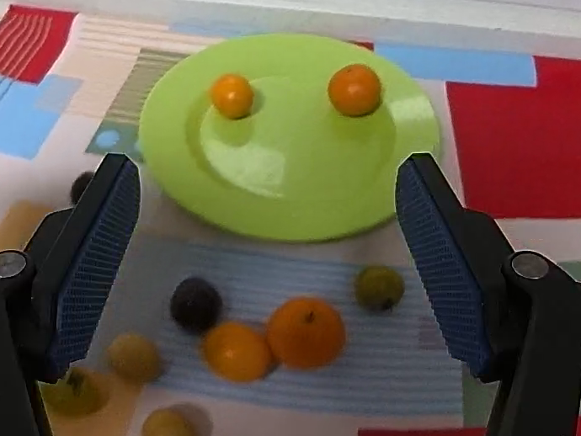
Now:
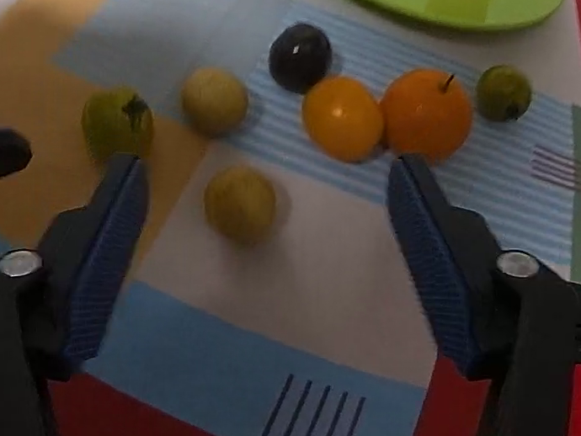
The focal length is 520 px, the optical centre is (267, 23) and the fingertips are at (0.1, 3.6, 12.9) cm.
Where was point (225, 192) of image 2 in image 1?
[158, 427]
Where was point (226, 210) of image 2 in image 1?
out of view
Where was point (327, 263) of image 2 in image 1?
out of view
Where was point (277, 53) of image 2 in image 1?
[176, 306]
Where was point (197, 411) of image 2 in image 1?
out of view
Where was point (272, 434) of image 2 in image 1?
out of view
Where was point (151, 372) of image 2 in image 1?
out of view
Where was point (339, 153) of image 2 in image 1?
[240, 378]
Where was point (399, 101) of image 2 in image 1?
[278, 335]
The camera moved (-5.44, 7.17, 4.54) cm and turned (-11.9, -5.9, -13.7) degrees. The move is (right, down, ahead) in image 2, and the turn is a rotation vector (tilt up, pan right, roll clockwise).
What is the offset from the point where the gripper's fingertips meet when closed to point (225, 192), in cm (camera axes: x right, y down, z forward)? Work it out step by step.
In image 1: (158, 427)
Lens distortion: too large to triangulate
Depth: about 17.0 cm
Right of the camera: about -1.4 cm
Down from the camera: about 5.7 cm
From the fingertips = (right, down, depth) - fingertips = (-1.4, 5.7, 17.0) - (0.1, 3.6, 12.9) = (-1.5, 2.1, 4.1) cm
Is that point where the fingertips would close? no
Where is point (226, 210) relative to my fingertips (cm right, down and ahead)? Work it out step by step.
In image 1: out of view, so can't triangulate
Depth: about 16.7 cm
Right of the camera: about -1.4 cm
Down from the camera: about 6.3 cm
From the fingertips = (right, down, depth) - fingertips = (-1.4, 6.3, 16.7) - (0.1, 3.6, 12.9) = (-1.5, 2.7, 3.8) cm
Is that point where the fingertips would close? no
